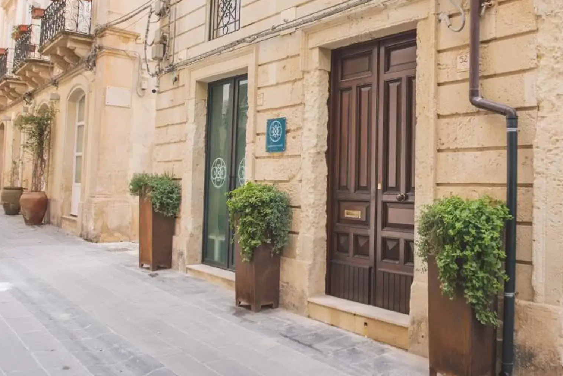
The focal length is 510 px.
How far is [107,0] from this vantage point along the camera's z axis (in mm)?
12142

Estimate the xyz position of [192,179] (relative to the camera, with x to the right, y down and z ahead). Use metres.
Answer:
(-1.26, -0.15, 8.13)

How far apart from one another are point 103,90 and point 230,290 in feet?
23.0

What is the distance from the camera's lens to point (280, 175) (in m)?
6.25

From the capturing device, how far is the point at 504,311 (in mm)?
3628

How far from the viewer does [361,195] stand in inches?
214

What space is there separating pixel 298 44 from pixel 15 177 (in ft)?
52.9

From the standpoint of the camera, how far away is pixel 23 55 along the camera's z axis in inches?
667

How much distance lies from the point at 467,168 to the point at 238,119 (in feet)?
13.9

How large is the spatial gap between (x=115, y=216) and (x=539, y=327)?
33.8ft

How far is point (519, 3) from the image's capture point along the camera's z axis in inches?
144

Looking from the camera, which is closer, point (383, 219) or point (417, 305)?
point (417, 305)

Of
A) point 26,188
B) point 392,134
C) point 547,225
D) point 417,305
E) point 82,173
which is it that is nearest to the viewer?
point 547,225

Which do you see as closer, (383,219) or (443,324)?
(443,324)

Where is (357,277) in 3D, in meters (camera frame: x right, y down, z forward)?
(0.85, 0.96, 5.44)

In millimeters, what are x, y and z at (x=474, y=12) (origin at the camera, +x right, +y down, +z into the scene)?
(1562, -1423, 3861)

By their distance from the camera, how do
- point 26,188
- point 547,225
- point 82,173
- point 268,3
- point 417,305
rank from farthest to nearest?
point 26,188 → point 82,173 → point 268,3 → point 417,305 → point 547,225

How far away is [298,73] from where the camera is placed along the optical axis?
19.7 feet

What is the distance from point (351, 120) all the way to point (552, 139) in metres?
2.53

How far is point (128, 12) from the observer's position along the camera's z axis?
1223cm

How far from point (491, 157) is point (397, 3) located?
1.83 m

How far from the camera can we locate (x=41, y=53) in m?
14.2

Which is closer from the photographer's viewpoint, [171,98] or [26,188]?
[171,98]
